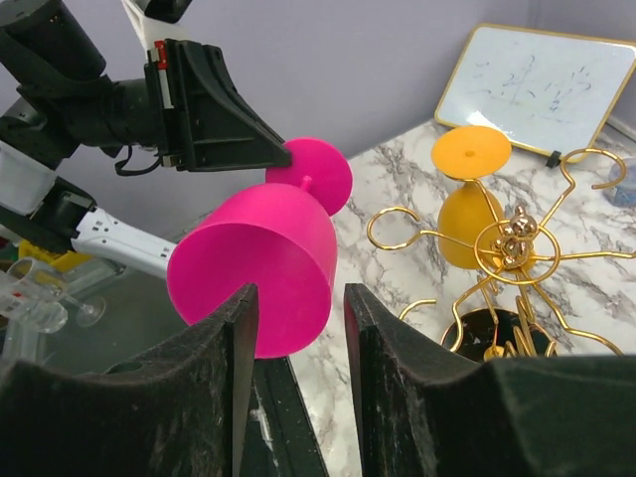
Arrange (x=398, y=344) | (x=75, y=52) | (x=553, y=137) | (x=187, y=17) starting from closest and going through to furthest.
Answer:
(x=398, y=344) → (x=75, y=52) → (x=187, y=17) → (x=553, y=137)

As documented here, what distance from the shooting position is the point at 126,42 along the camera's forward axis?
60.5 cm

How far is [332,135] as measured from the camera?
86.5 cm

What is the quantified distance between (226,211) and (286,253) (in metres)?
0.038

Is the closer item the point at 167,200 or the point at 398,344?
the point at 398,344

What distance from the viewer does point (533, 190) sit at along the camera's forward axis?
69.7 cm

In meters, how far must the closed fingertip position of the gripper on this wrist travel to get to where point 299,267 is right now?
0.041

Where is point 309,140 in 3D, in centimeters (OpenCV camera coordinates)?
(-0.8, -8.0, 31.3)

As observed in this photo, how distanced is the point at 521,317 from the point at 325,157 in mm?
235

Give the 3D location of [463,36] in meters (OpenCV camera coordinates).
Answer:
(0.298, -0.424, 0.805)

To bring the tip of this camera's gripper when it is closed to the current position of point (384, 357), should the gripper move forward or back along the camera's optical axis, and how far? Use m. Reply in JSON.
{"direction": "back", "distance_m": 0.071}

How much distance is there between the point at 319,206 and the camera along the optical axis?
22.9 centimetres

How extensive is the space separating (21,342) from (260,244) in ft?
3.002

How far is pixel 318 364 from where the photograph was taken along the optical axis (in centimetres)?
62.7

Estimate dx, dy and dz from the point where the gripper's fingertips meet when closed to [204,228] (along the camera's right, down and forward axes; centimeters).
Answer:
(-4.6, -2.4, 3.0)

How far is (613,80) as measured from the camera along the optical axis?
65.3cm

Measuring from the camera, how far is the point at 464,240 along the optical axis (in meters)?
0.447

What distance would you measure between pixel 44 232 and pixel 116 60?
0.305 m

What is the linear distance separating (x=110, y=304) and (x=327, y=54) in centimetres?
68.0

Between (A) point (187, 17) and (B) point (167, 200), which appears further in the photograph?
(B) point (167, 200)

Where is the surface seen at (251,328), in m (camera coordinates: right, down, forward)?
(-0.022, 0.029, 0.127)

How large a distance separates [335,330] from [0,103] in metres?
0.643

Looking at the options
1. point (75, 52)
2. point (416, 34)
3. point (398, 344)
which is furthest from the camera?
point (416, 34)

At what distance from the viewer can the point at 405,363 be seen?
0.073m

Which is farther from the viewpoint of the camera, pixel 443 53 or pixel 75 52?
pixel 443 53

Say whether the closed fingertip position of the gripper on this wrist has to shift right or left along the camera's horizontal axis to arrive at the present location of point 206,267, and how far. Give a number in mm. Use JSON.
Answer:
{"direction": "left", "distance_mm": 50}

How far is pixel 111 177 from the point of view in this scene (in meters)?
0.759
